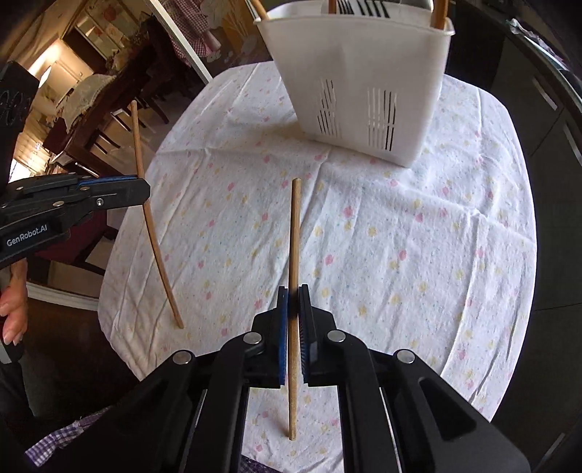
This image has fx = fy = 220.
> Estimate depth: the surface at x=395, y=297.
0.177 m.
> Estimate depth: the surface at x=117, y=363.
0.237 m.
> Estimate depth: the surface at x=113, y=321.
0.259 m.
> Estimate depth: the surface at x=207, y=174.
0.282 m.
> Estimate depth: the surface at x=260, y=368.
0.068 m.
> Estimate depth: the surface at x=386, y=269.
0.186 m.
